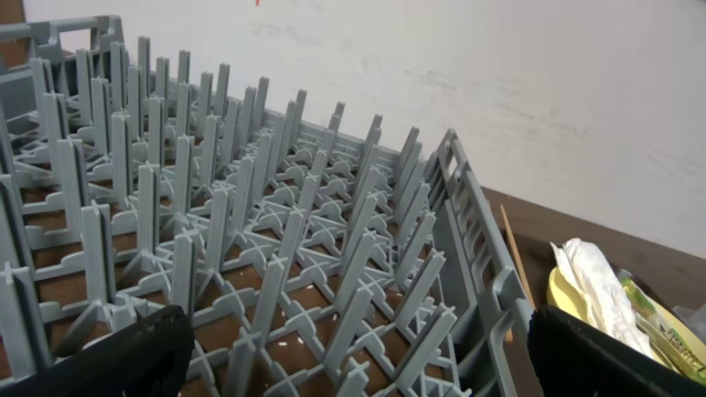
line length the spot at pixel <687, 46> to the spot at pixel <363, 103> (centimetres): 47
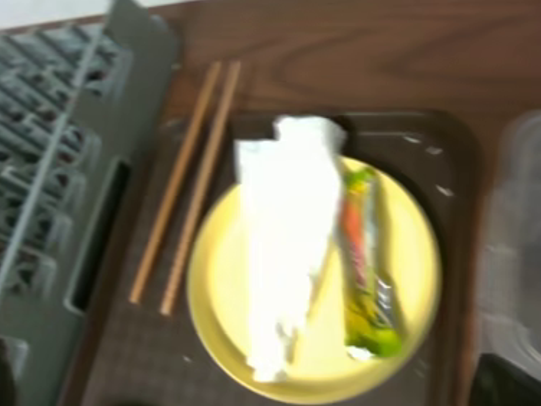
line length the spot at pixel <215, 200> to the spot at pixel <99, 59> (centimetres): 17
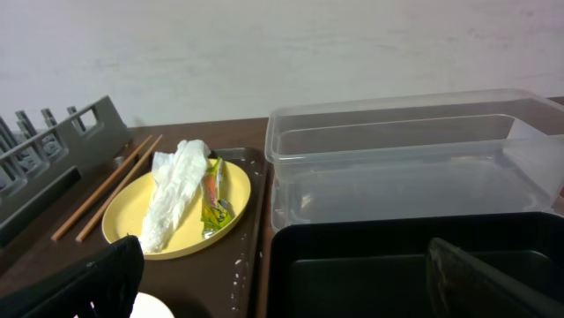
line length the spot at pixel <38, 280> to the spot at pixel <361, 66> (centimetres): 58
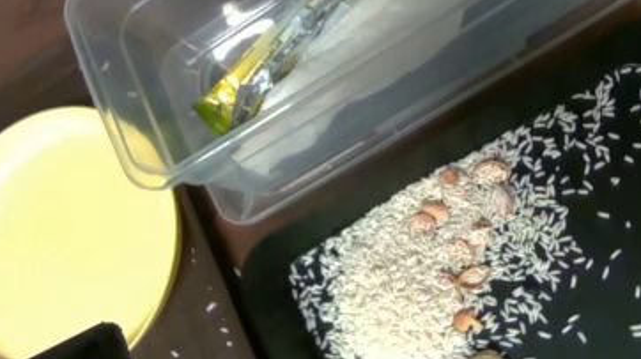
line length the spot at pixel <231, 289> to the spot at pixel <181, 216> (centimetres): 6
